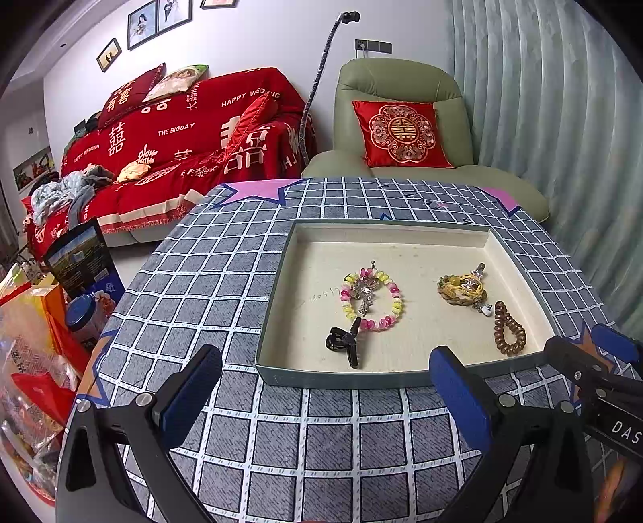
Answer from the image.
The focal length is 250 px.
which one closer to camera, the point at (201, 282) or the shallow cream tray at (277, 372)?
the shallow cream tray

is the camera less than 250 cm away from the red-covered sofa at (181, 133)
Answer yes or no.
yes

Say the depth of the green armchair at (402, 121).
93.0 cm

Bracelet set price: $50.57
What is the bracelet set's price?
$50.57

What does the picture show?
A robot gripper's jaws are over a cloth-covered table holding a shallow tray of bracelets and a black clip-like item, in a living room with a sofa and an armchair.

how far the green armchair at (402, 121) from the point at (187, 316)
113.2 cm

